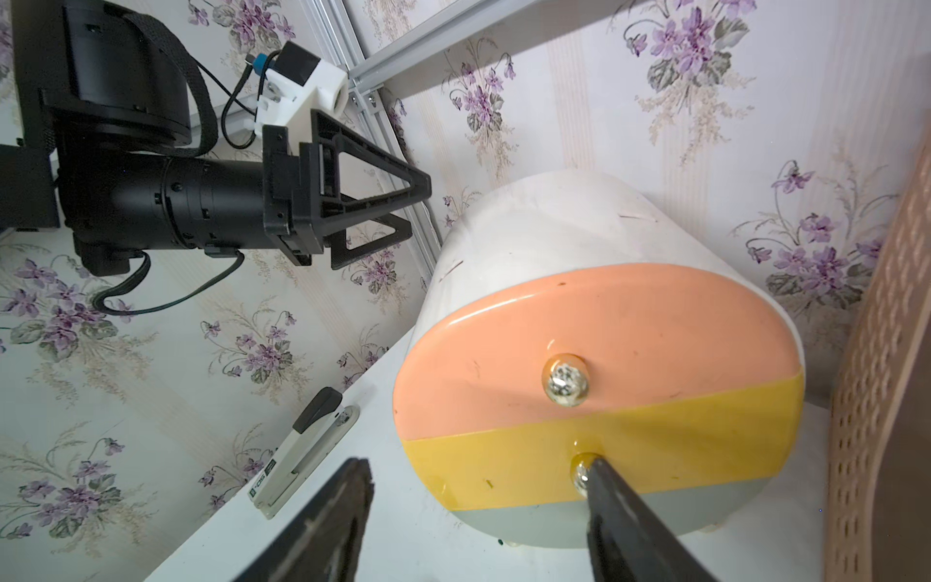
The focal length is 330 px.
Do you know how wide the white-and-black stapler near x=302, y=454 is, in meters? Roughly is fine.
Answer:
0.05 meters
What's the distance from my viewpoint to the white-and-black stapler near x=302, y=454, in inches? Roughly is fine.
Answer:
17 inches
